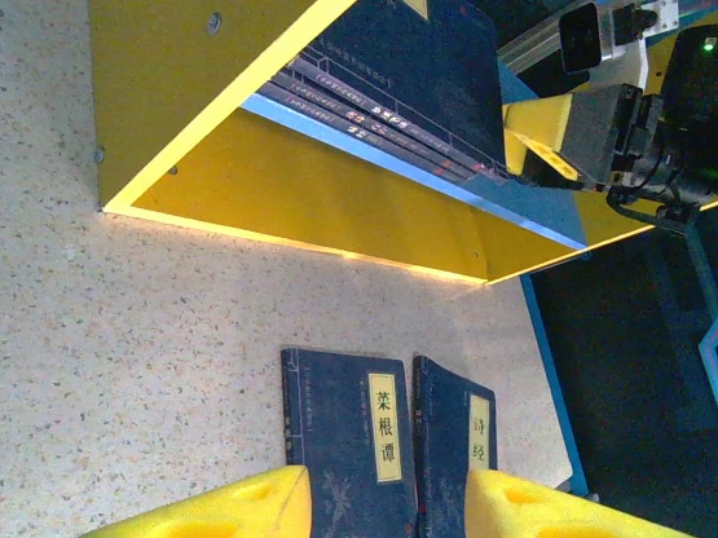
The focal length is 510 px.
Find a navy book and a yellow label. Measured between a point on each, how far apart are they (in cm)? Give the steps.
Navy book: pixel (344, 401), depth ~ 41.3 cm
Yellow label: pixel (382, 384), depth ~ 45.1 cm
Offset across the image ~ 3.2 cm
Depth offset = 45.1 - 41.3 = 3.8 cm
Straight-line distance = sqrt(offset across the image**2 + depth offset**2) = sqrt(3.2**2 + 3.8**2) = 5.0 cm
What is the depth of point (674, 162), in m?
0.360
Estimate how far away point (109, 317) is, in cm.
29.8
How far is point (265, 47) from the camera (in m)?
0.210
